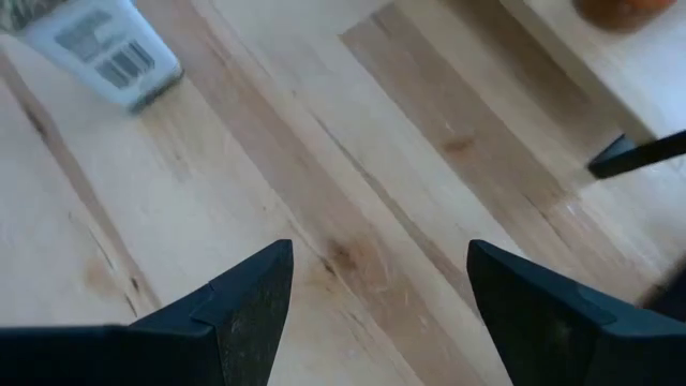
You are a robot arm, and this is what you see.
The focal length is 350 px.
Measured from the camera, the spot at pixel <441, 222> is 19.3cm away.
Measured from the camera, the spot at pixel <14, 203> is 19.0cm away.
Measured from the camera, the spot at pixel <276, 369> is 17.7cm away.
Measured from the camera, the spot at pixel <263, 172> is 19.6cm away.
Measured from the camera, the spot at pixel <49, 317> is 17.9cm away.
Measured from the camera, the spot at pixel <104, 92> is 18.6cm away.
